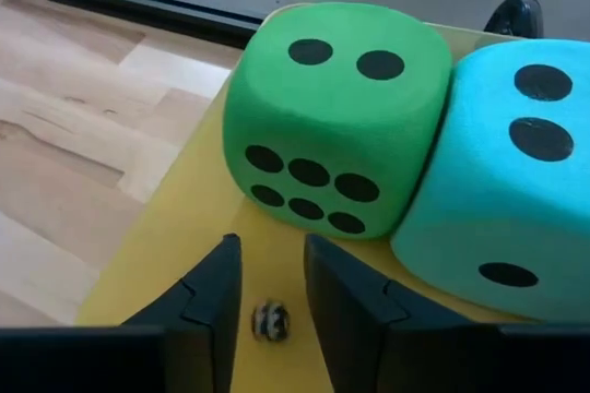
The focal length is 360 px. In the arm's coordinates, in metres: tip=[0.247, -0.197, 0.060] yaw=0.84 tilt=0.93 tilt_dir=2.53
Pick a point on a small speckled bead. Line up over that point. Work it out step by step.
Small speckled bead: at (270, 320)
Where the gripper would land: (291, 312)
Error right in the image ≈ -0.011 m
Error up in the image ≈ -0.004 m
Image right, in the arm's axes = (cos(yaw), sin(yaw)) = (cos(0.84), sin(0.84)) = (0.667, 0.745)
Image up, in the arm's axes = (-sin(yaw), cos(yaw)) = (-0.745, 0.667)
Move = error right * image right + error up * image up = -0.011 * (0.667, 0.745) + (-0.004) * (-0.745, 0.667) = (-0.004, -0.011) m
Target = tip + move = (0.247, -0.197) + (-0.004, -0.011) = (0.243, -0.208) m
Length of the move = sqrt((-0.004)^2 + (-0.011)^2) = 0.012 m
Lined up already (within 0.02 m)? 0.012 < 0.02, so yes
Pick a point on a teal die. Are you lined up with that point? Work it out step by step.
Teal die: at (499, 187)
Where the gripper would land: (291, 312)
Error right in the image ≈ 0.066 m
Error up in the image ≈ 0.016 m
Image right, in the arm's axes = (cos(yaw), sin(yaw)) = (cos(0.84), sin(0.84)) = (0.667, 0.745)
Image up, in the arm's axes = (-sin(yaw), cos(yaw)) = (-0.745, 0.667)
Move = error right * image right + error up * image up = 0.066 * (0.667, 0.745) + 0.016 * (-0.745, 0.667) = (0.032, 0.060) m
Target = tip + move = (0.247, -0.197) + (0.032, 0.060) = (0.279, -0.137) m
Length of the move = sqrt(0.032^2 + 0.060^2) = 0.068 m
Lined up (within 0.02 m)? 0.068 >= 0.02, so no
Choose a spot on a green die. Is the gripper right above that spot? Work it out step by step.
Green die: at (337, 120)
Where the gripper would land: (291, 312)
Error right in the image ≈ 0.021 m
Error up in the image ≈ 0.043 m
Image right, in the arm's axes = (cos(yaw), sin(yaw)) = (cos(0.84), sin(0.84)) = (0.667, 0.745)
Image up, in the arm's axes = (-sin(yaw), cos(yaw)) = (-0.745, 0.667)
Move = error right * image right + error up * image up = 0.021 * (0.667, 0.745) + 0.043 * (-0.745, 0.667) = (-0.018, 0.044) m
Target = tip + move = (0.247, -0.197) + (-0.018, 0.044) = (0.229, -0.153) m
Length of the move = sqrt((-0.018)^2 + 0.044^2) = 0.048 m
Lined up (within 0.02 m)? 0.048 >= 0.02, so no
